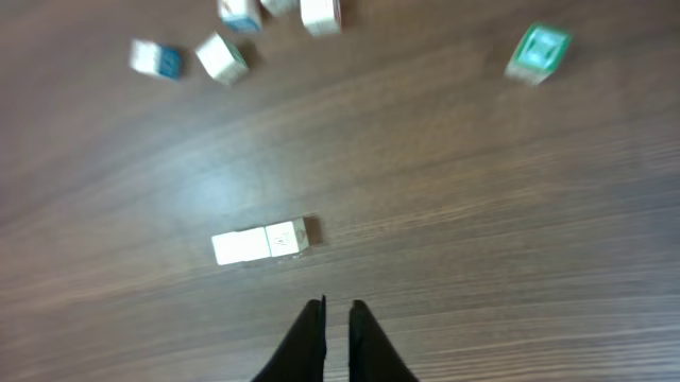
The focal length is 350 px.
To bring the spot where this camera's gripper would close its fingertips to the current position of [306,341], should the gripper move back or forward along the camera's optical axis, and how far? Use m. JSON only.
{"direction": "back", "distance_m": 0.026}

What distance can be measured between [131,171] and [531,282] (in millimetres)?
448

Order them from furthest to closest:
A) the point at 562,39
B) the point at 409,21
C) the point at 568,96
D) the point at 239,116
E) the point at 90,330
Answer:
the point at 90,330 → the point at 239,116 → the point at 409,21 → the point at 568,96 → the point at 562,39

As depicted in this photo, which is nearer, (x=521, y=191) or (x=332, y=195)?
(x=521, y=191)

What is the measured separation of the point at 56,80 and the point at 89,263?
24.2cm

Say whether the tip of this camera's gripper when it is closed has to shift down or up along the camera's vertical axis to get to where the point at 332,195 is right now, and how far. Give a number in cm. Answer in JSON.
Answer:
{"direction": "up", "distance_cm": 2.9}

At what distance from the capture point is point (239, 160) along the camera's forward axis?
37.4cm

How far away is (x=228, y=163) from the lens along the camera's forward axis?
1.241 ft

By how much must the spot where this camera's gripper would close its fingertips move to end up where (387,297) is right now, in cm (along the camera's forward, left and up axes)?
(24.2, -5.0, -7.1)

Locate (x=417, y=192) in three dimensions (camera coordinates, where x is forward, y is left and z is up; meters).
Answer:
(0.325, -0.076, -0.002)

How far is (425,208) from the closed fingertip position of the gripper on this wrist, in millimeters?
244

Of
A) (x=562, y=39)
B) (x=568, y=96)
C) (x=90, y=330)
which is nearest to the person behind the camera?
(x=562, y=39)

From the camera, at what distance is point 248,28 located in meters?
0.359

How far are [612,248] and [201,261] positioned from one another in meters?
0.401

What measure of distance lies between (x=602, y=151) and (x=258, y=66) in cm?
32.9

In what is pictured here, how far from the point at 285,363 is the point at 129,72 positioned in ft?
1.504

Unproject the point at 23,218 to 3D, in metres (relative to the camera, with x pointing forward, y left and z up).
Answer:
(0.468, 0.429, -0.039)

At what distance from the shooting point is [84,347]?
1.464 ft

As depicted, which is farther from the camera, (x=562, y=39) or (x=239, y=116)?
(x=239, y=116)

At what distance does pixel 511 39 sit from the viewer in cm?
29.8

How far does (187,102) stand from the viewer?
15.36 inches

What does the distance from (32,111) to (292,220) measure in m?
0.398

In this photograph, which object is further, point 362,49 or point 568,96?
point 362,49

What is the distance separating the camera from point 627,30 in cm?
27.5

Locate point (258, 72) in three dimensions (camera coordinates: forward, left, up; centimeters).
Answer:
(36.5, 8.3, 12.5)

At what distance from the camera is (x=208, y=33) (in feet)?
1.246

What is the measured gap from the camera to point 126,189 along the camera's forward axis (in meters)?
0.418
